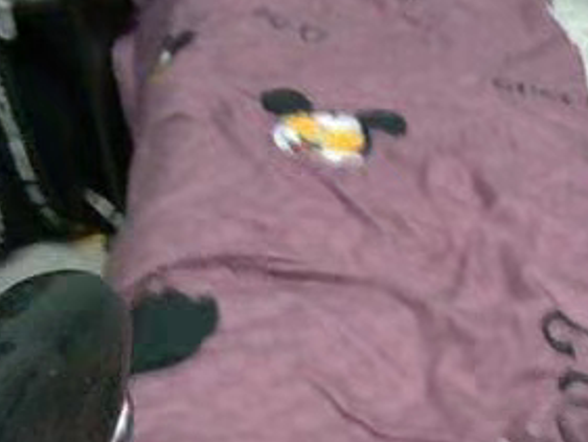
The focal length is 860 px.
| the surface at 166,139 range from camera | 32.0 inches |
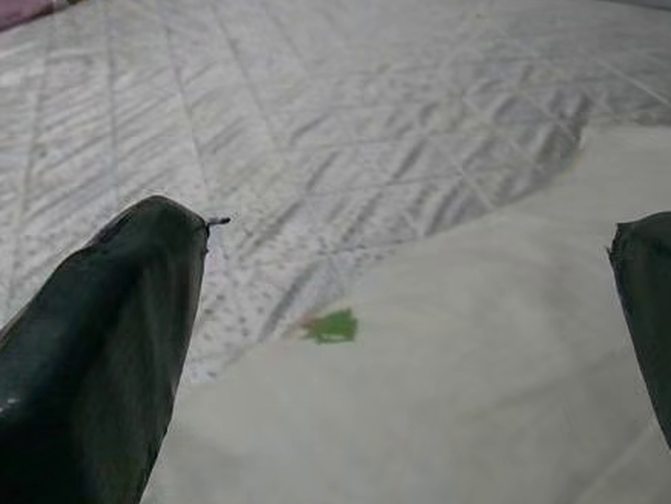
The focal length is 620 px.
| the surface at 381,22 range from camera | 42.9 inches |
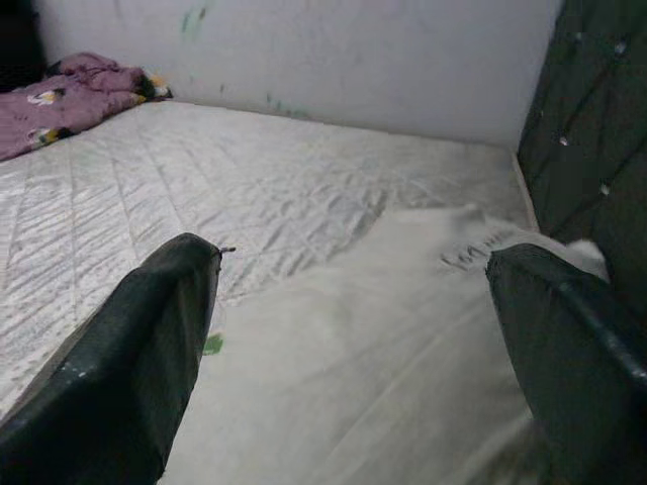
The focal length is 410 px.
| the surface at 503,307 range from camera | 3.9 inches |
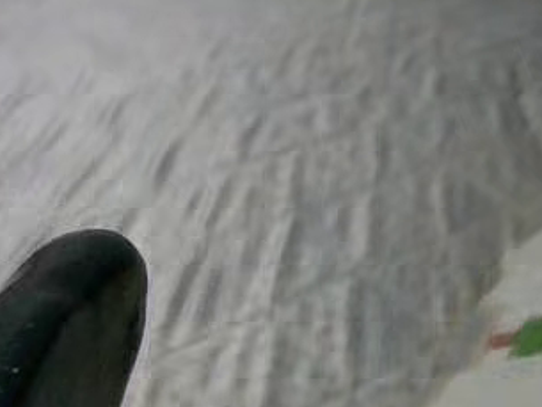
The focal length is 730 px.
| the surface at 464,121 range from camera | 33.3 inches |
